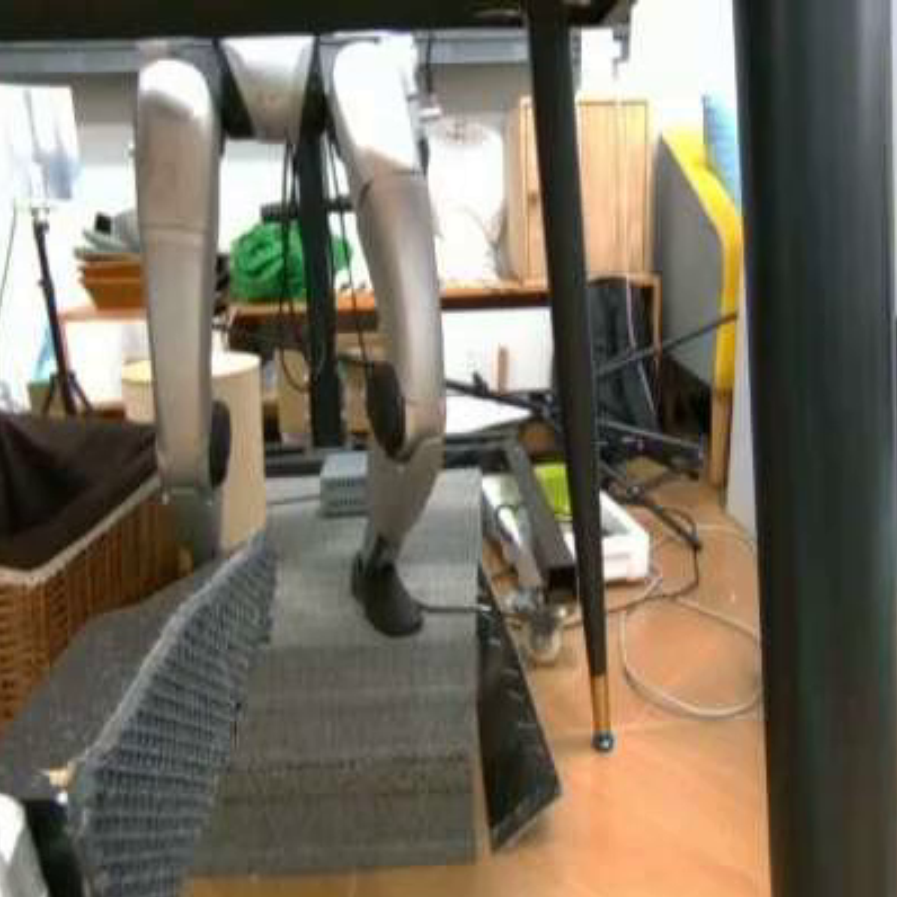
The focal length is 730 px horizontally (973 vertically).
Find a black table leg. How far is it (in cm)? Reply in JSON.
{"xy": [812, 57], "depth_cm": 22.0}
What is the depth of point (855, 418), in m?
0.24
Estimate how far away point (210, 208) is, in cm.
88.4
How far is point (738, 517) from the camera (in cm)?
171.9
